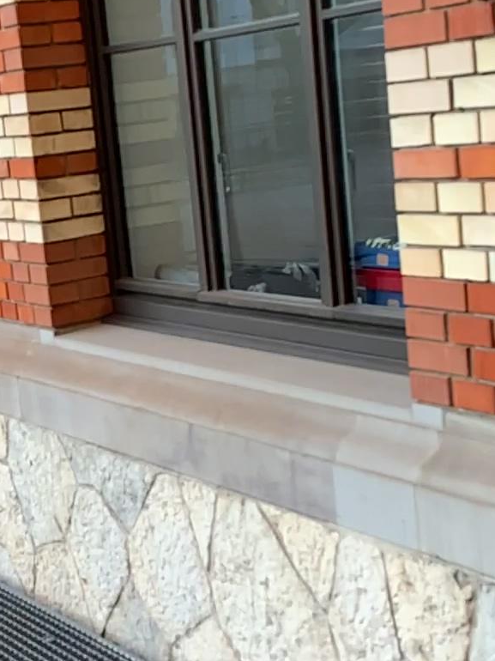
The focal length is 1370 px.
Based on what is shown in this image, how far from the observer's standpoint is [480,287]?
2.86m

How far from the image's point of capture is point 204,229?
182 inches

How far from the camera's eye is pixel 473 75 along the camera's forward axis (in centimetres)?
275

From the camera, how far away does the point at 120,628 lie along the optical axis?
4131 millimetres

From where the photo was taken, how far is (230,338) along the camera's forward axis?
3.96 m

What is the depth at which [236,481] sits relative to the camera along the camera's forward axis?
3.54m

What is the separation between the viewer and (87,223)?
444 cm

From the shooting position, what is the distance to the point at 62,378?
4273 mm

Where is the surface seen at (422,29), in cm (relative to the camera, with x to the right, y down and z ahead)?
(36, -62, 284)

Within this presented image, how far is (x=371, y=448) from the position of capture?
3135mm
